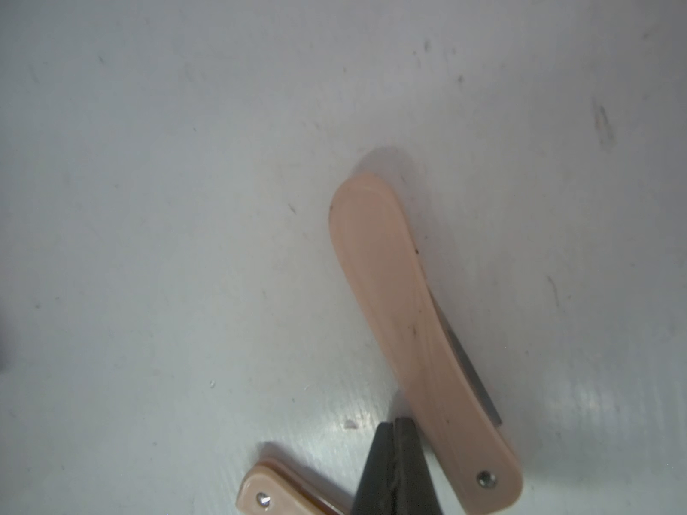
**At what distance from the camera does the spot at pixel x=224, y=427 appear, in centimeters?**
Roughly 11.8 cm from the viewpoint.

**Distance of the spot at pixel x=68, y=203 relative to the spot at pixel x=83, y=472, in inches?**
4.8 in

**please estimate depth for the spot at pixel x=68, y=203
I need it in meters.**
Around 0.130 m.

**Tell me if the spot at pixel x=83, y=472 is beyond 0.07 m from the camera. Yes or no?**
Yes.

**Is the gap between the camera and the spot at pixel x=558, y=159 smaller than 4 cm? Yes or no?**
No.

